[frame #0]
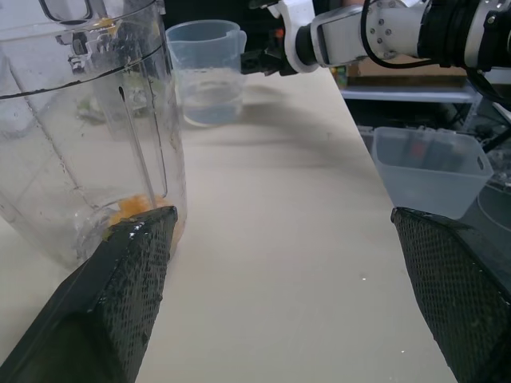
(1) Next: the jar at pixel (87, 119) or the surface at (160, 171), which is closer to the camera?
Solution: the jar at pixel (87, 119)
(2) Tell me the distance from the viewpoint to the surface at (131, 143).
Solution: 16 cm
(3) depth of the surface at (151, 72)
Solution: 15 cm
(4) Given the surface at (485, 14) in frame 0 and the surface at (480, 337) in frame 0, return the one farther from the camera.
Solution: the surface at (485, 14) in frame 0
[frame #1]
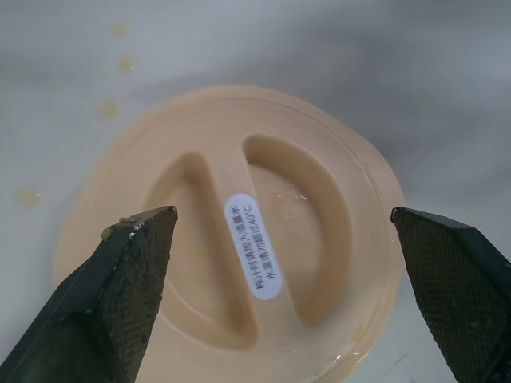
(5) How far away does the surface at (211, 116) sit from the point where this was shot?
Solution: 13 cm
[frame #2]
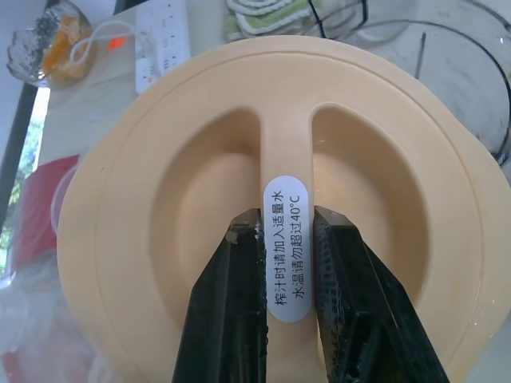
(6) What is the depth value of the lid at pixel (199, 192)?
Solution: 12 cm
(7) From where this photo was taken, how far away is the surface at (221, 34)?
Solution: 46 cm
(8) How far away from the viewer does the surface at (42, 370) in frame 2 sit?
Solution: 35 cm
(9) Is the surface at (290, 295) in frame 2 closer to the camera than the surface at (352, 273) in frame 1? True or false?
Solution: true
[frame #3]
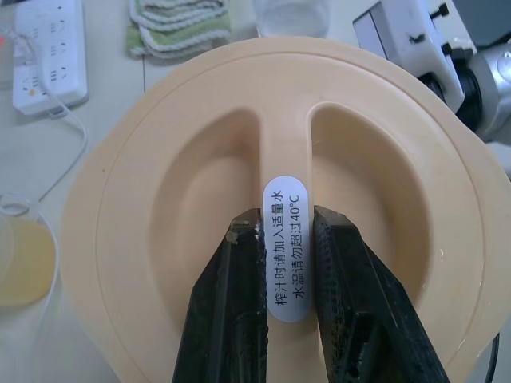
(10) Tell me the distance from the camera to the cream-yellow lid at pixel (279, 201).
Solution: 9 cm
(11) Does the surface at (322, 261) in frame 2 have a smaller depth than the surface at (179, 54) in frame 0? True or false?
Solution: true
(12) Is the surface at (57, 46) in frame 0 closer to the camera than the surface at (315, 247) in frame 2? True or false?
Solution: false
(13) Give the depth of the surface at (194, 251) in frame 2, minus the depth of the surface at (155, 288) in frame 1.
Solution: 4 cm
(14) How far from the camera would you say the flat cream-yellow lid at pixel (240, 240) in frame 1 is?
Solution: 11 cm
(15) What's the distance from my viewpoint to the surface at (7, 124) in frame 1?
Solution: 14 cm
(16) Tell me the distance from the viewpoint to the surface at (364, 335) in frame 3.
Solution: 6 cm
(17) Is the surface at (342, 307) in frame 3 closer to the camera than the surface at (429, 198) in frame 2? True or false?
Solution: true
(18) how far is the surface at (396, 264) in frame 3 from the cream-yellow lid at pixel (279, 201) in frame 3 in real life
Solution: 5 cm
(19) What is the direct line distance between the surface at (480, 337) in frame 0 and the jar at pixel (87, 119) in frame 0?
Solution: 15 cm
